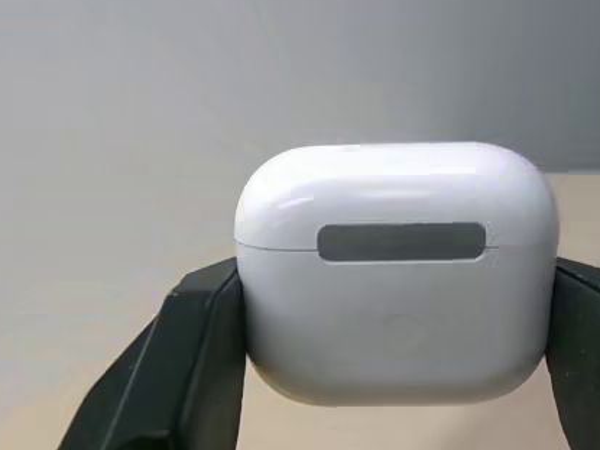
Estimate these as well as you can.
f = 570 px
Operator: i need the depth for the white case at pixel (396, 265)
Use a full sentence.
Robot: The depth of the white case at pixel (396, 265) is 8.3 centimetres.
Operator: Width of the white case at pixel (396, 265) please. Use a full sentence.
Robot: For the white case at pixel (396, 265), the width is 4.7 centimetres.
